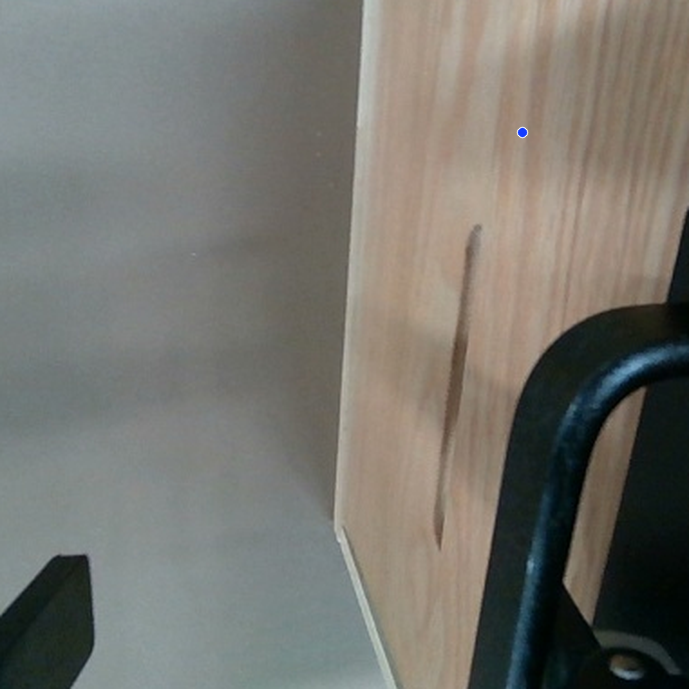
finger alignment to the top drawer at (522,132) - 6.0 cm to the right / 9.4 cm up
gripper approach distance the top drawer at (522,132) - 4.3 cm
